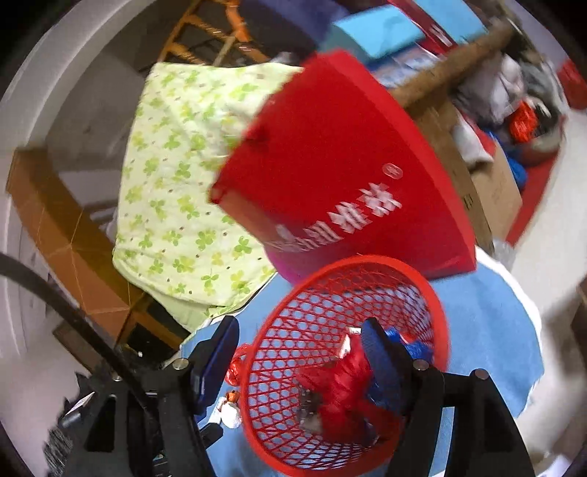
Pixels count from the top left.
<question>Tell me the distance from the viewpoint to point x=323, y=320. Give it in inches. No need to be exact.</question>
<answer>~13 inches</answer>
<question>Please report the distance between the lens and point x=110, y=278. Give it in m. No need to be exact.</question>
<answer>~1.02 metres</answer>
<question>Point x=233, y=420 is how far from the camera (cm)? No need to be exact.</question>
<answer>~38 centimetres</answer>
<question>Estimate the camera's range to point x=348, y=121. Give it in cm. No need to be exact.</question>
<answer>~17 centimetres</answer>
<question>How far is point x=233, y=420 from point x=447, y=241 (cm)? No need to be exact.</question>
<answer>~51 centimetres</answer>
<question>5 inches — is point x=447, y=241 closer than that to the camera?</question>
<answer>No</answer>
